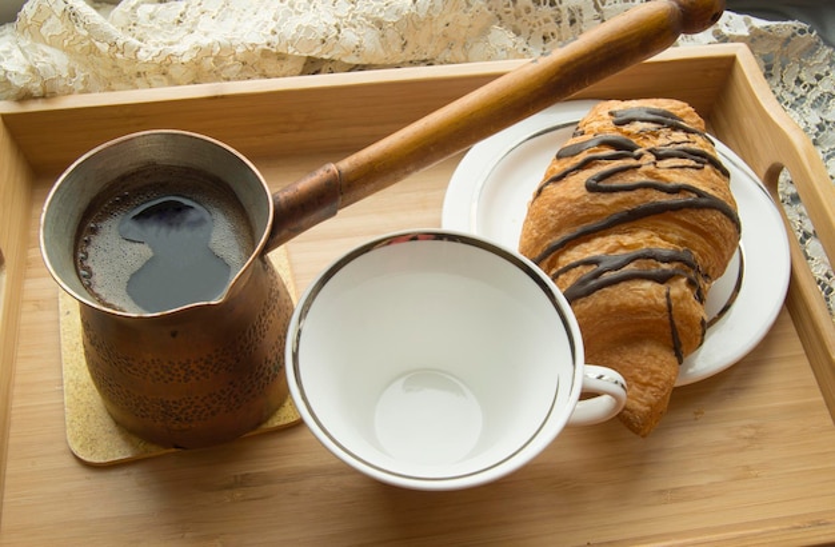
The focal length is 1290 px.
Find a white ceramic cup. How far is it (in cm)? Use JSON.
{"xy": [439, 360], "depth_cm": 48.4}
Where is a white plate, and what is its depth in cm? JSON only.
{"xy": [524, 166], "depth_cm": 54.6}
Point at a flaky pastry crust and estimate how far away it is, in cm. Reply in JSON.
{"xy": [636, 240], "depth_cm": 47.7}
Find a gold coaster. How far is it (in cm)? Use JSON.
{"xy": [91, 410], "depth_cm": 47.9}
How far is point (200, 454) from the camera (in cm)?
47.5
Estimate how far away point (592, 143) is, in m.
0.493
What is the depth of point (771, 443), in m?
0.486
